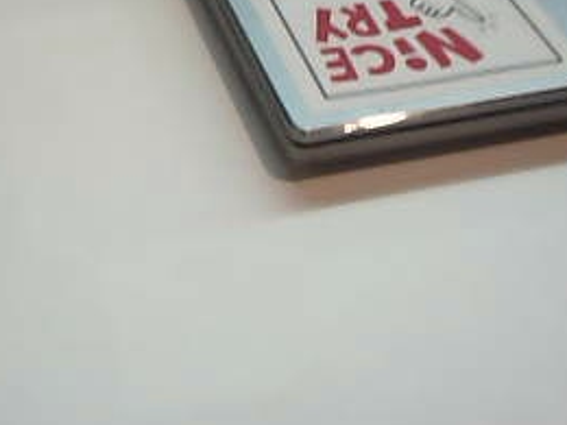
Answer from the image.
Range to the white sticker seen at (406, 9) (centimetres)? 32.3 cm
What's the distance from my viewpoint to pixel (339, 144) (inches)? 11.3 in
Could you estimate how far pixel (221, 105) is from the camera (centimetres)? 31.4 cm
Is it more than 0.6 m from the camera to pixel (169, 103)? no
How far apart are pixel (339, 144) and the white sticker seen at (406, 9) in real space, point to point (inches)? 2.5 in
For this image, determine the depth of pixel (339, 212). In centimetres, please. 28.7 cm
